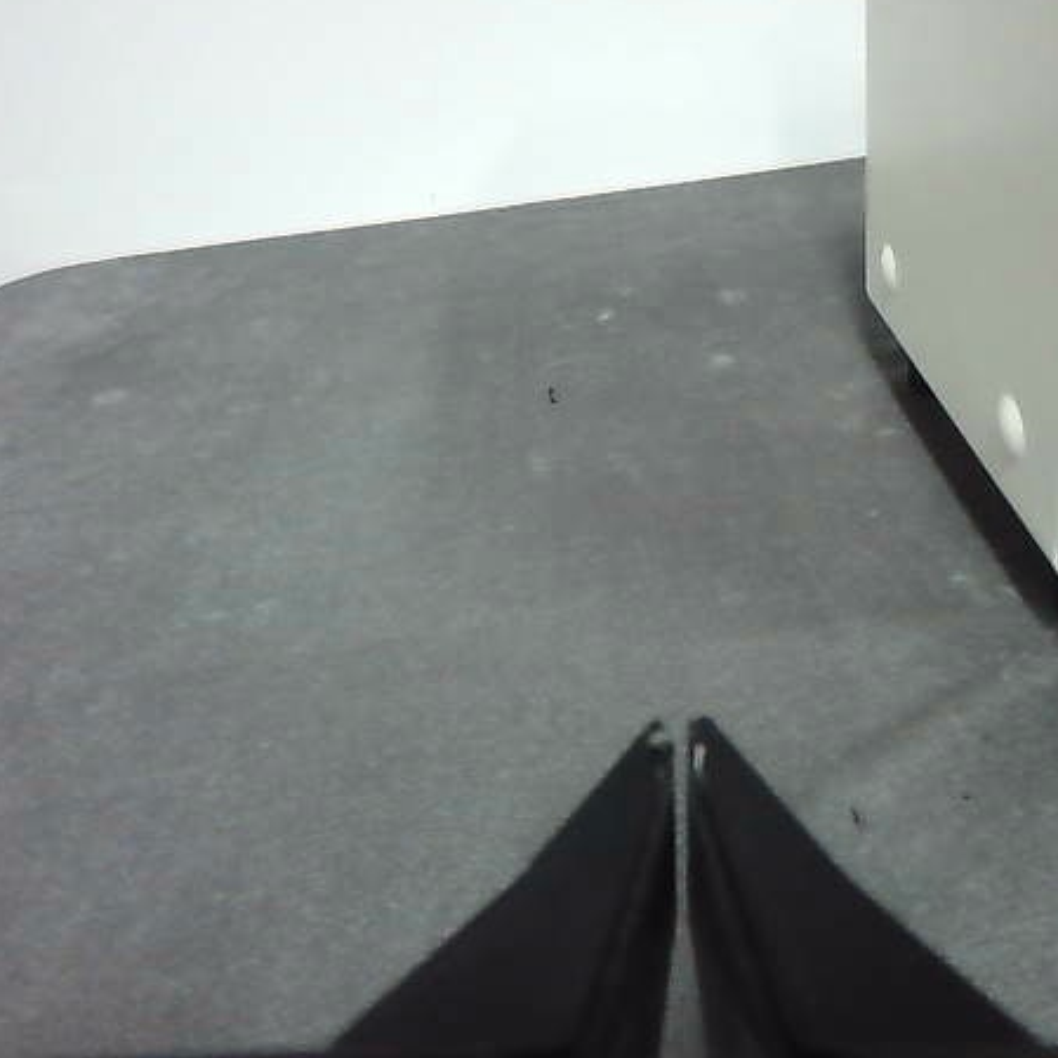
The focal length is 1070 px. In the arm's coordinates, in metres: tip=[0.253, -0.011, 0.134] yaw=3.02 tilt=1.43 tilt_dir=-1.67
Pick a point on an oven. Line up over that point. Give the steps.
Oven: at (1019, 239)
Where the gripper would land: below the image
Offset right in the image ≈ 0.085 m
Offset up in the image ≈ 0.168 m
Image right, in the arm's axes = (cos(yaw), sin(yaw)) = (cos(3.02), sin(3.02)) = (-0.993, 0.121)
Image up, in the arm's axes = (-sin(yaw), cos(yaw)) = (-0.121, -0.993)
Move = offset right × image right + offset up × image up = 0.085 × (-0.993, 0.121) + 0.168 × (-0.121, -0.993) = (-0.105, -0.157) m
Goal = tip + move = (0.253, -0.011) + (-0.105, -0.157) = (0.148, -0.168) m
Distance to move = √((-0.105)² + (-0.157)²) = 0.189 m
Lined up already (within 0.02 m)? 0.189 ≥ 0.02, so no
